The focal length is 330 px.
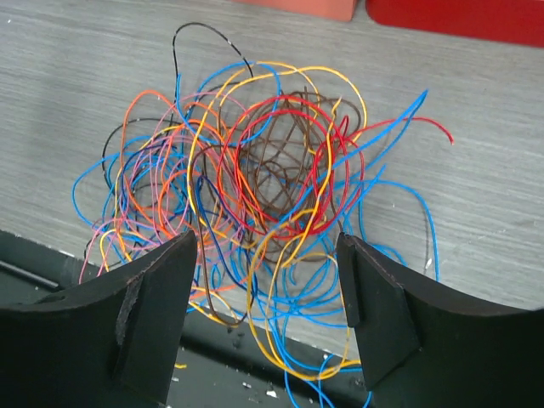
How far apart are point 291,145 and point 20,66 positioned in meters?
0.308

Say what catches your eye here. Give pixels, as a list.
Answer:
- cables (263, 183)

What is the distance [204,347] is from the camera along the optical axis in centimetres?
30.7

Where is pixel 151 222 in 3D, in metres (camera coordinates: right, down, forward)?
(-0.114, 0.017, 0.312)

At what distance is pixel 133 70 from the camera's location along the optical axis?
327 mm

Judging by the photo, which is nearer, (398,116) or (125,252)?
(398,116)

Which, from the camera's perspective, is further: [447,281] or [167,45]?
[167,45]

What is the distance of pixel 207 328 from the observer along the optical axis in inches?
11.93

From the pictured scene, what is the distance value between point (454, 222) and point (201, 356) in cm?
24.7

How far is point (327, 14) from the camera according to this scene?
0.937 ft

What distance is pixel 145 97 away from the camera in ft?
1.059

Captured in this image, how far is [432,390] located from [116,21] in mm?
396

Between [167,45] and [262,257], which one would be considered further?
[167,45]

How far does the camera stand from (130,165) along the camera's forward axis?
0.321m

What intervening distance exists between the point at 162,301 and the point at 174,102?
243 mm

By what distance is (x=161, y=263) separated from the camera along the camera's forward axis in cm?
10.4

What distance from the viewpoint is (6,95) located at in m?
0.354

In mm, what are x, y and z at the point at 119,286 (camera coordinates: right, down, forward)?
(-39, 21, 84)
